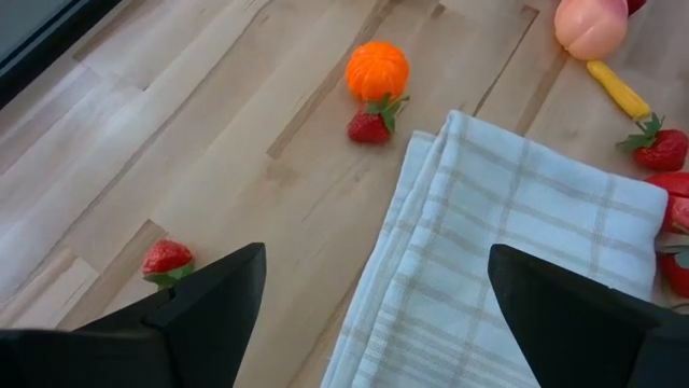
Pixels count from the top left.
Which of the orange toy at [379, 66] or the red strawberry at [168, 265] could be slid right, as the camera sees it, without getting any closer to the other? Return JSON.
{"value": "the orange toy"}
The cloth at [489, 192] would fall on which page of a book spread, right or left, if the image is printed mirrored? Return JSON.
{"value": "left"}
In a horizontally flipped copy of this photo, is the red strawberry at [168, 265] to the right or left of the orange toy at [379, 66]? Return JSON.
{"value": "right"}
